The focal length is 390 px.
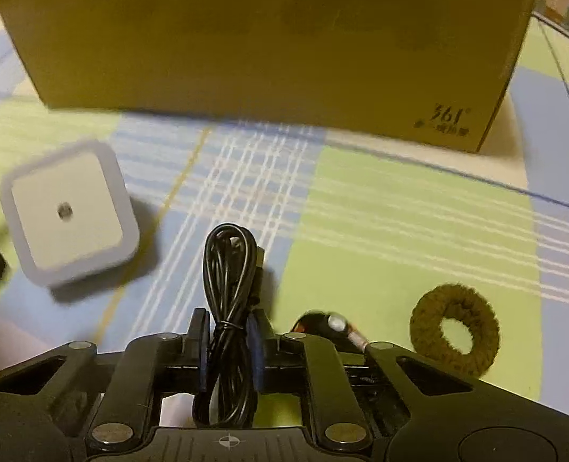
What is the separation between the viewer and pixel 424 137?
24.4 cm

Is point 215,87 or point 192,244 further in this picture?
point 215,87

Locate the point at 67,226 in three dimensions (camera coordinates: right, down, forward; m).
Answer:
(-0.103, -0.002, 0.170)

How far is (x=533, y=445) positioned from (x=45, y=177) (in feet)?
0.673

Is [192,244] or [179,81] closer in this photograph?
[192,244]

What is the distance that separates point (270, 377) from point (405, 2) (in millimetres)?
179

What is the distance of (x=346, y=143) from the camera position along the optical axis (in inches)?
9.81

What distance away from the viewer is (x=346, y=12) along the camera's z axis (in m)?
0.180

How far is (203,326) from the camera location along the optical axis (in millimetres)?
114

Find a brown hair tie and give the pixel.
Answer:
(455, 328)

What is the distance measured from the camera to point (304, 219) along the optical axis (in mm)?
217

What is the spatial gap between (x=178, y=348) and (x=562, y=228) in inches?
9.64

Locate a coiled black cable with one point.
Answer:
(229, 275)

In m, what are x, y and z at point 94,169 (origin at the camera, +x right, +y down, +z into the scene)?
(-0.090, -0.030, 0.173)

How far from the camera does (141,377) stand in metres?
0.073

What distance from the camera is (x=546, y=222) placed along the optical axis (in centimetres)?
21.8

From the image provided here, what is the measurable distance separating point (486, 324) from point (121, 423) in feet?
0.547

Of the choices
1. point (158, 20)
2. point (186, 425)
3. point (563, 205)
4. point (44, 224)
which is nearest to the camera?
point (186, 425)

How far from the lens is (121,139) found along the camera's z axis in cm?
25.1
